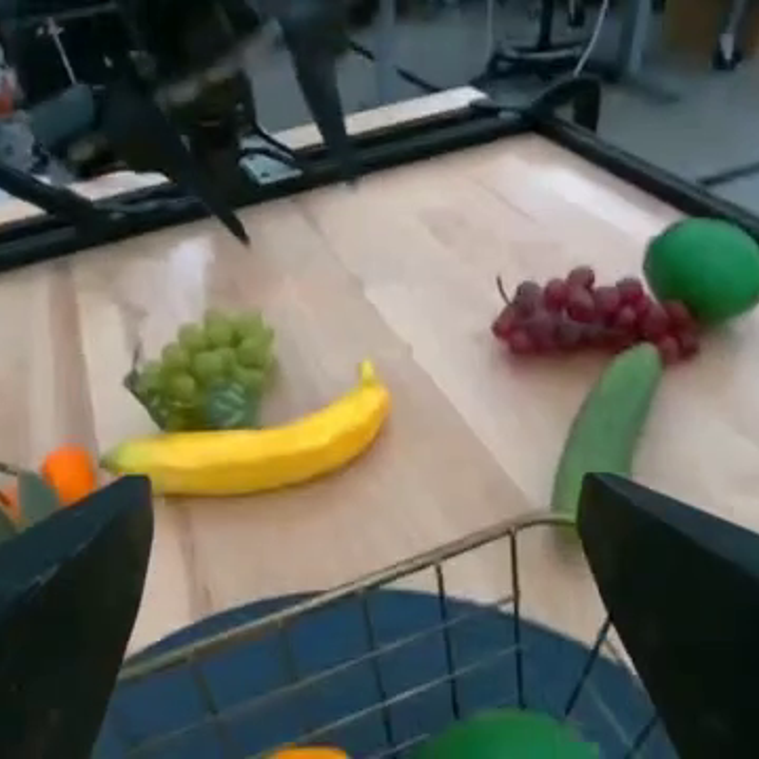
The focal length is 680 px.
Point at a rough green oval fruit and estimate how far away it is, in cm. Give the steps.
Location: (705, 264)
Endpoints: (666, 230), (747, 310)
Span in pixels = √((747 - 666)² + (310 - 230)²) = 114 px
Actual span ≈ 7.7 cm
Distance = focal length · actual span / span in pixels = 680 · 7.7 / 114 = 45.9 cm
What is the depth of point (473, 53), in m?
3.456
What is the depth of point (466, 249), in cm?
60.5
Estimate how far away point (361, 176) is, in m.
0.743
